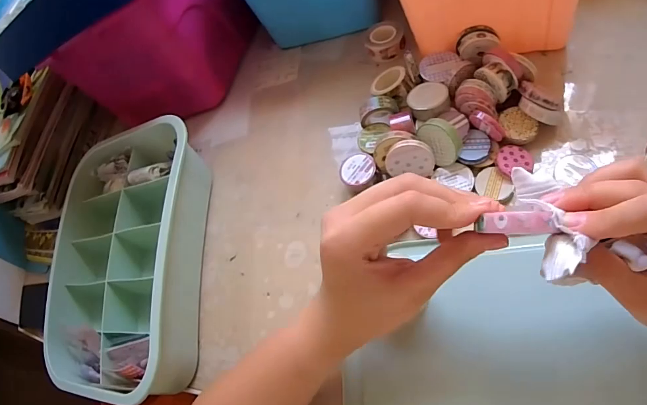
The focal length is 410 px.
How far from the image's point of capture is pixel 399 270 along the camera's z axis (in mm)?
217

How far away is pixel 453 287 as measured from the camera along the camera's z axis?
1.003 feet

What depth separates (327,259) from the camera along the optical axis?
8.49 inches

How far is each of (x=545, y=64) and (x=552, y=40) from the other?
31mm

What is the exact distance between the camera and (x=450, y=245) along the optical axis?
0.695 ft

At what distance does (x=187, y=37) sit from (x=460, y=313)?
16.30 inches

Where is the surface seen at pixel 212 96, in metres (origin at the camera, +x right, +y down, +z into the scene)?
(-0.156, -0.136, 0.521)

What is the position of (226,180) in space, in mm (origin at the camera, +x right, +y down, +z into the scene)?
(-115, -24, 467)

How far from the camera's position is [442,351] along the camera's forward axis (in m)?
0.285

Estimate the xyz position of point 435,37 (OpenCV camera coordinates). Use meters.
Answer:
(0.107, -0.171, 0.383)

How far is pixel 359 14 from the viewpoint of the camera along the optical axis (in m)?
0.463

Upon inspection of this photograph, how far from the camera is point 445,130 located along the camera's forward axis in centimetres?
33.1

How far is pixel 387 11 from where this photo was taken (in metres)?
0.471

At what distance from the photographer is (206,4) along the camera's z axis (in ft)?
1.477

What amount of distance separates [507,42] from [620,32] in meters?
0.158
